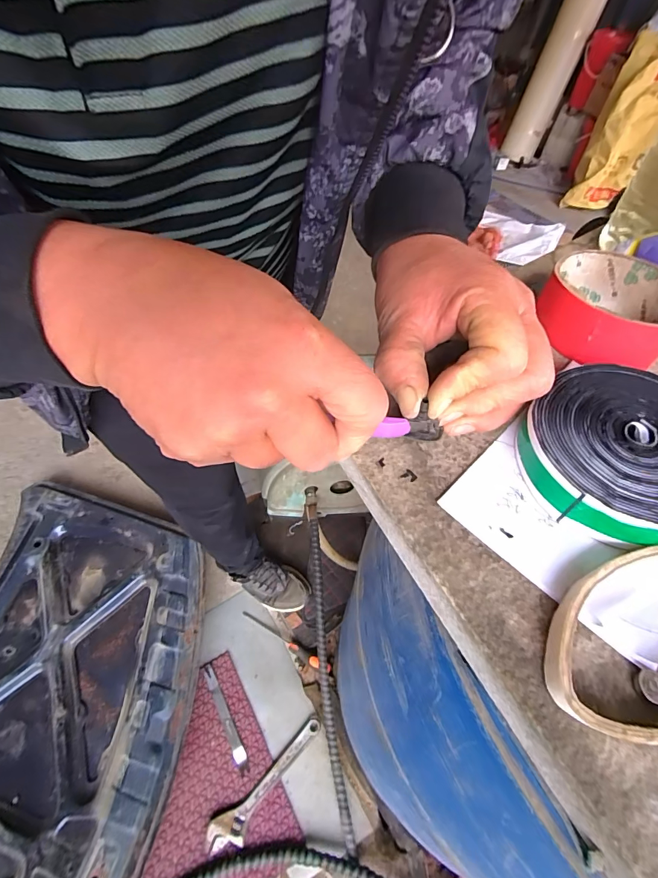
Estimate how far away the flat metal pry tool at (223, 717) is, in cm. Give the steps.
Edges: (206, 663), (245, 771)
True size parallel to the image plane ~ 25.8 cm
Size in pixels = sqrt((245 - 206)**2 + (771 - 663)**2) = 115 px
Focal length ~ 400 px
Depth = focal length * true size / size in pixels = 400 * 25.8 / 115 = 89.7 cm
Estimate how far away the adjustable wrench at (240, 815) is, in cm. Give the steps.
Edges: (320, 729), (206, 846)
True size parallel to the image plane ~ 33.9 cm
Size in pixels = sqrt((320 - 206)**2 + (846 - 729)**2) = 163 px
Depth = focal length * true size / size in pixels = 400 * 33.9 / 163 = 83.2 cm
